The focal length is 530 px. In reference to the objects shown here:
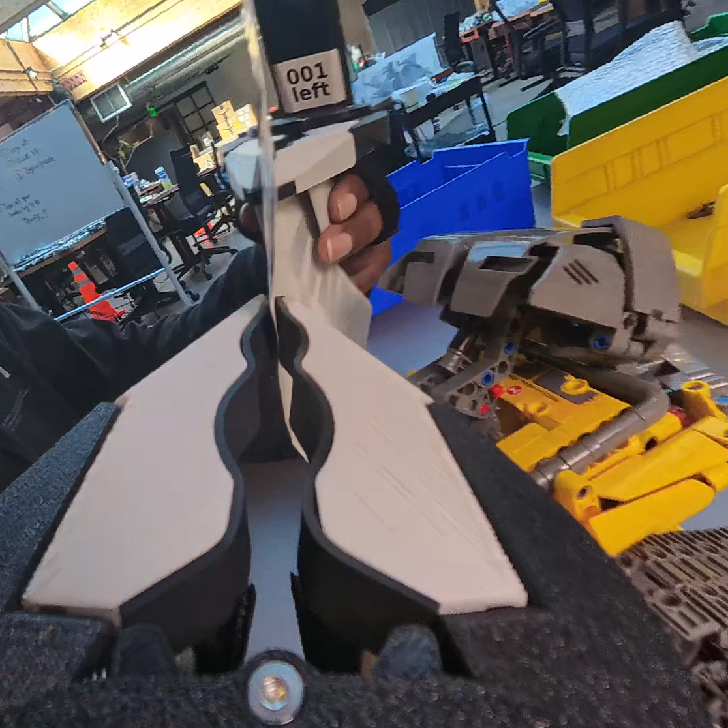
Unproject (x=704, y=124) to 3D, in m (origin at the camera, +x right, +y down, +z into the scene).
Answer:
(0.289, -0.213, 0.513)

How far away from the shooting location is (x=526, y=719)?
2.12 inches

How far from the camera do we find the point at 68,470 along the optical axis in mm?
75

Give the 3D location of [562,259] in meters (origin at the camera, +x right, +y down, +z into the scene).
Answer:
(0.055, -0.031, 0.164)

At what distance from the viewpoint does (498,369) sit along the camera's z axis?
0.199 m

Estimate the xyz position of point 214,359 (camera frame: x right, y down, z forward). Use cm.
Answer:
(-3.1, -0.1, 10.3)

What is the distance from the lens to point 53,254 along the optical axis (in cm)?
307.5

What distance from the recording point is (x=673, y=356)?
0.224 meters

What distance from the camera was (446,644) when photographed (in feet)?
0.208

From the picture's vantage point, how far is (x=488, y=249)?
0.182 meters

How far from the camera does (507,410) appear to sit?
0.213 m

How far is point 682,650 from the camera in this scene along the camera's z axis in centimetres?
18.1

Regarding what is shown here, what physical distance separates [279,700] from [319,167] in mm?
198
